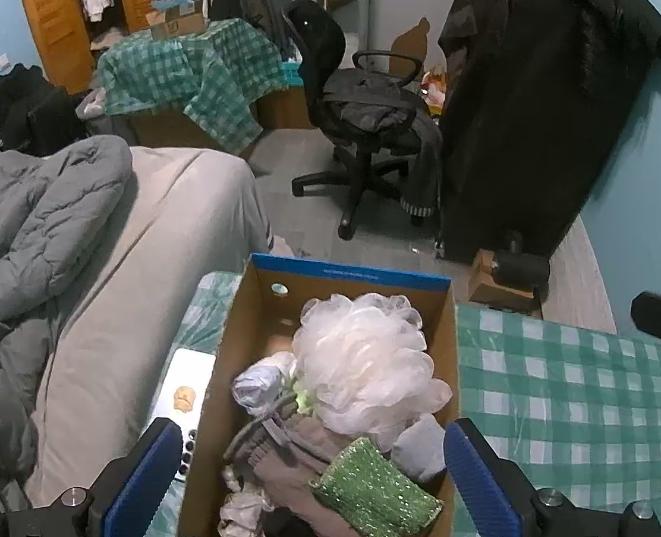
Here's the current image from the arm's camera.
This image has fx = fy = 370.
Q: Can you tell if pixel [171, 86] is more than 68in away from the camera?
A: No.
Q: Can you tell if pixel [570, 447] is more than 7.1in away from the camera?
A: Yes.
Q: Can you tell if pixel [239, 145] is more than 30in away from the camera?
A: Yes.
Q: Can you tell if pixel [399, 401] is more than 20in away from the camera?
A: No.
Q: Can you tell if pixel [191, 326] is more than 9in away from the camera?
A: Yes.
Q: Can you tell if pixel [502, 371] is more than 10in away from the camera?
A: Yes.
